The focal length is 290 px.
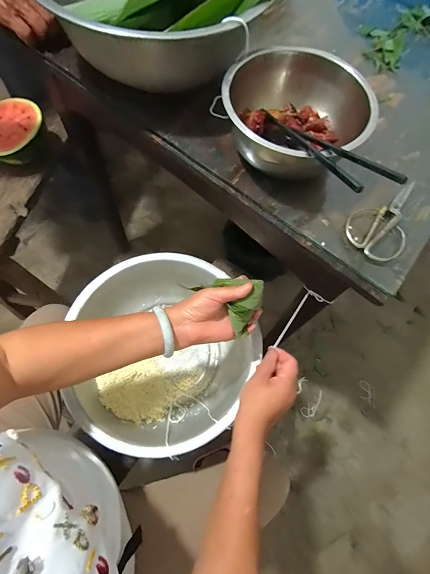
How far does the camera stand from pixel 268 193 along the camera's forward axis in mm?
403

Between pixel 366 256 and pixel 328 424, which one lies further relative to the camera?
pixel 328 424

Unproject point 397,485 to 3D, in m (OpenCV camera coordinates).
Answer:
(0.651, 0.706, 1.026)

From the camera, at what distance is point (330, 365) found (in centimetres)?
112.3

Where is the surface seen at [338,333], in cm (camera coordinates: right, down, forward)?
(50.3, 18.8, 117.5)

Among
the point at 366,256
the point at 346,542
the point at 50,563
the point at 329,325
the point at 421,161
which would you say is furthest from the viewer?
the point at 329,325

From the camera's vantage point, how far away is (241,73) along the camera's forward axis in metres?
0.40

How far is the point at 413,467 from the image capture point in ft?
3.44

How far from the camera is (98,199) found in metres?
1.30

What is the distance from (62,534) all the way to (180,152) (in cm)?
44.6

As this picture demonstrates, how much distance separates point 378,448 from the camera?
1.02m

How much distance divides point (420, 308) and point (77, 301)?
1.35 m

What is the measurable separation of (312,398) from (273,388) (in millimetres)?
747

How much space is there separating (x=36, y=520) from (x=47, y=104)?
37.64 inches

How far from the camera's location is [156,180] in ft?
4.63

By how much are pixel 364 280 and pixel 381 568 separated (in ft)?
3.30

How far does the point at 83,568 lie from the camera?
0.23 m

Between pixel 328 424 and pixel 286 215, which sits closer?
pixel 286 215

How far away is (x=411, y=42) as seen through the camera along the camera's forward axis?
0.55 meters

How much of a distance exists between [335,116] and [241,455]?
1.579 ft

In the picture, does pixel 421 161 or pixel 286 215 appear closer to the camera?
pixel 286 215

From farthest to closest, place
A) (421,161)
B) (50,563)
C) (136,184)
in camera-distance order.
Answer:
(136,184) → (421,161) → (50,563)

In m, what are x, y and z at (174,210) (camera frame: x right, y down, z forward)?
(-0.179, -0.343, 1.288)
